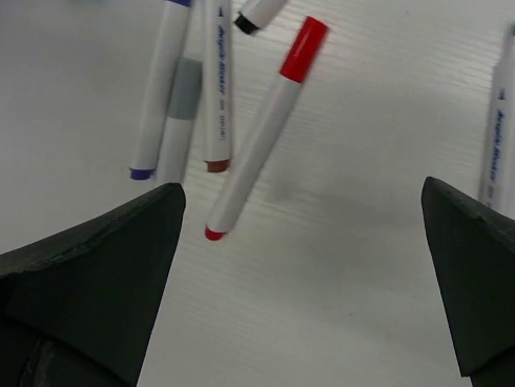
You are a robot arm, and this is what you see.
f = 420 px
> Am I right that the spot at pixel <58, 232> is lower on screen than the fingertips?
Yes.
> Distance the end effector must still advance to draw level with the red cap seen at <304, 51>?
Only counting the approach direction, the red cap seen at <304, 51> is forward of the fingertip plane by 75 millimetres.
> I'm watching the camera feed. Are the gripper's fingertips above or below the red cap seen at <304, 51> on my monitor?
The gripper's fingertips appear below the red cap seen at <304, 51> in the frame.
